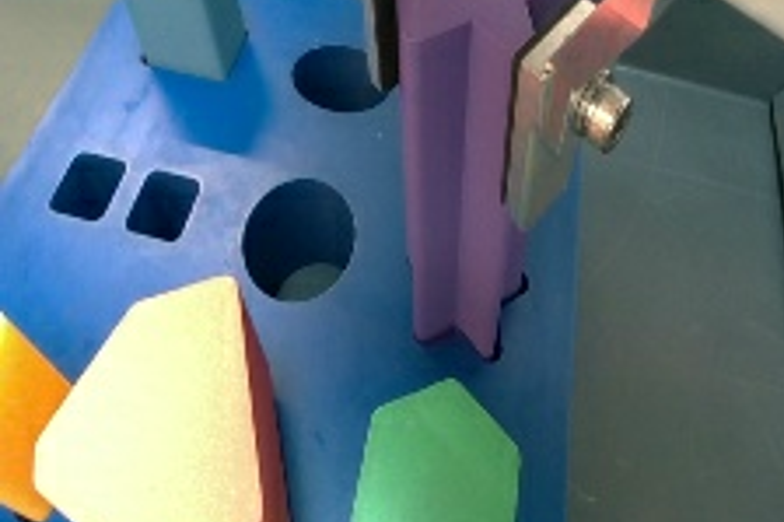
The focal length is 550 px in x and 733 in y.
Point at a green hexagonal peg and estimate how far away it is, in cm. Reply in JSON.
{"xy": [435, 516], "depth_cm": 12.1}
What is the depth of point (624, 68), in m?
0.33
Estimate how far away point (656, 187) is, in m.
0.29
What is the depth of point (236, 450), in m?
0.13
